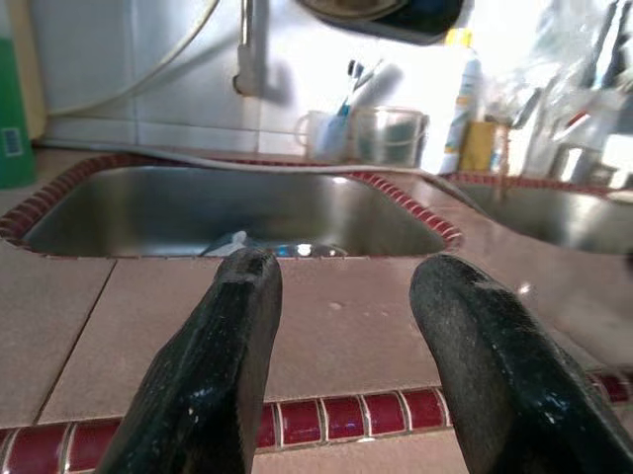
the surface at (209,104) distance from lens: 63.0 cm
farther from viewpoint the red trim strip near (326,420) vs the surface at (532,39): The surface at (532,39)
real distance the red trim strip near (326,420) to the surface at (209,104): 56.8 cm
estimated depth of the surface at (264,19): 60.5 cm
distance between the surface at (297,381) and the surface at (402,350): 6.4 cm
the surface at (434,203) z-depth: 51.2 cm
camera range to the surface at (402,350): 22.1 cm
